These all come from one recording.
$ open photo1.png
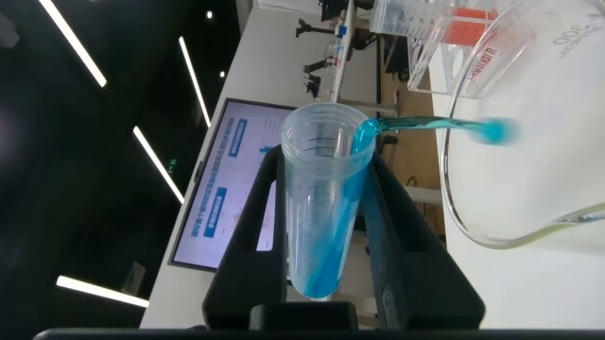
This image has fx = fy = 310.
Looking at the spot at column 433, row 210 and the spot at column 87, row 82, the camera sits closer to the spot at column 433, row 210.
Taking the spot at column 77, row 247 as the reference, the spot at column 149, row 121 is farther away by 0.68 m.
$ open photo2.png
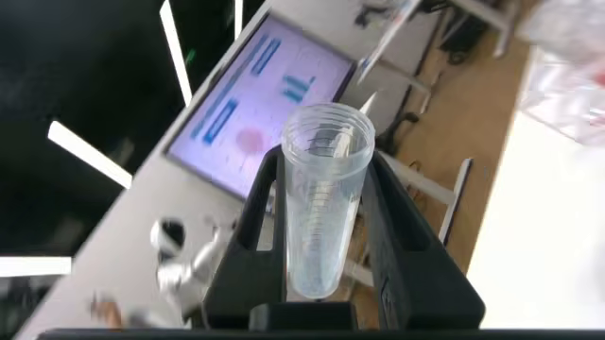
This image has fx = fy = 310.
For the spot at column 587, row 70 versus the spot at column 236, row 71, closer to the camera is the spot at column 587, row 70.
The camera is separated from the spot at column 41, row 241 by 3.83 m.
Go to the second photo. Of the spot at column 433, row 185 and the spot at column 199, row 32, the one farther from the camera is the spot at column 199, row 32.
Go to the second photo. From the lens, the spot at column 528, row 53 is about 1.79 m away.
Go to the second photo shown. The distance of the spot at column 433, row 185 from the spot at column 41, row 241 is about 4.61 m.
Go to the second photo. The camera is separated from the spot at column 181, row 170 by 2.94 m.
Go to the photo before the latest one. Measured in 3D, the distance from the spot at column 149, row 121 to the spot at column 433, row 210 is 3.88 m.
